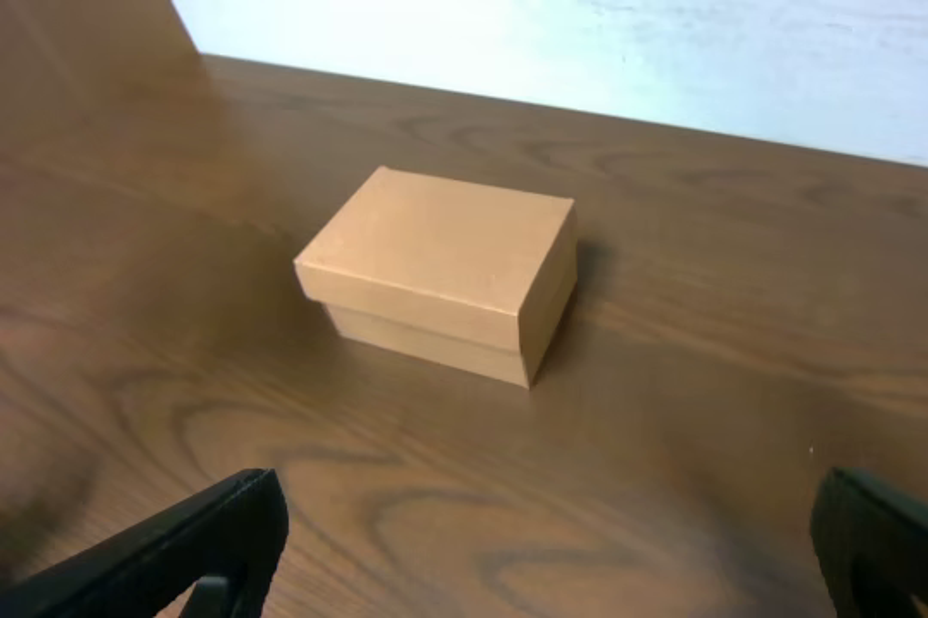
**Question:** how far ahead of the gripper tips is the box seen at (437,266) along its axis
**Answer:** Still 13.1 inches.

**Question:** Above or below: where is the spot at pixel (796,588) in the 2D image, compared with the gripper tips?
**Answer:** In the 2D image, the spot at pixel (796,588) is below the gripper tips.

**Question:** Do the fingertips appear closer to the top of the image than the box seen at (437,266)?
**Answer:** No.

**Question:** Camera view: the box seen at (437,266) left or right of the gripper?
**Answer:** Left!

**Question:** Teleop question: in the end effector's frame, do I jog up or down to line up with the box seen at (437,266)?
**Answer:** You'd move down.

